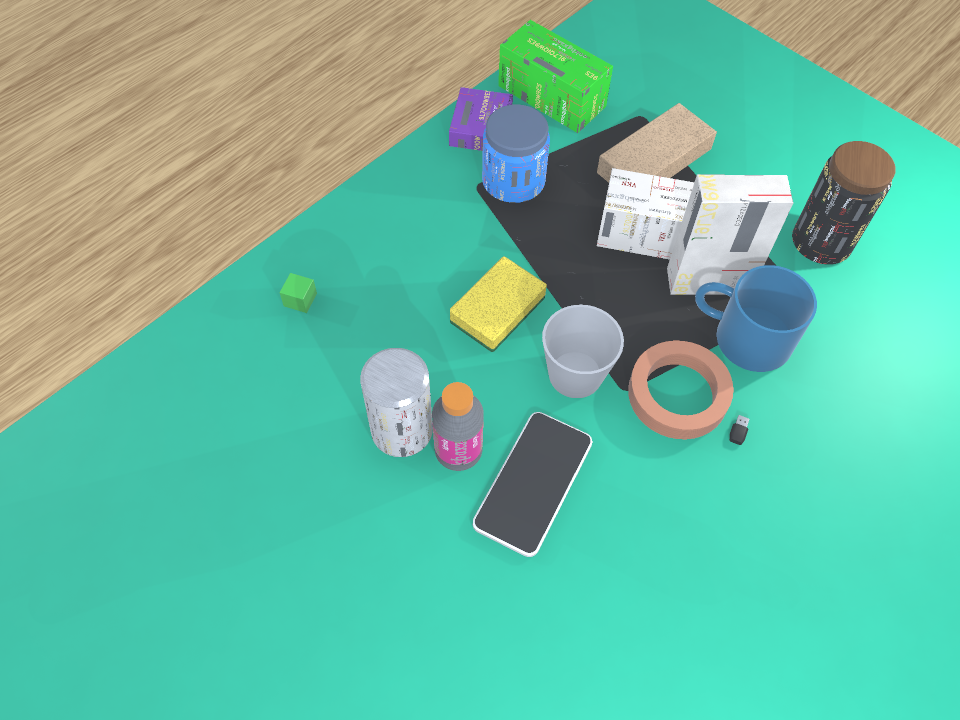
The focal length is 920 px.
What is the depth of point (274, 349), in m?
1.04
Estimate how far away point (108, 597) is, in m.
0.89
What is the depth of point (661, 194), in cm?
106.2
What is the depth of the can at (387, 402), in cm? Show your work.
True size ≈ 6.2 cm
Opposite edges: (365, 405), (430, 399)
Size in pixels = √((430 − 365)² + (405 − 399)²) = 65 px
Distance from the camera = focal length × true size ÷ size in pixels = 920 × 6.2 ÷ 65 = 87.8 cm
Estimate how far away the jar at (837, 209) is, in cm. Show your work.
True size ≈ 14.9 cm
Opposite edges: (808, 258), (876, 145)
Size in pixels = √((876 − 808)² + (258 − 145)²) = 132 px
Distance from the camera = focal length × true size ÷ size in pixels = 920 × 14.9 ÷ 132 = 103.8 cm
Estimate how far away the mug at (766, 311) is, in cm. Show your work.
True size ≈ 11.3 cm
Opposite edges: (717, 338), (811, 288)
Size in pixels = √((811 − 717)² + (338 − 288)²) = 106 px
Distance from the camera = focal length × true size ÷ size in pixels = 920 × 11.3 ÷ 106 = 98.1 cm
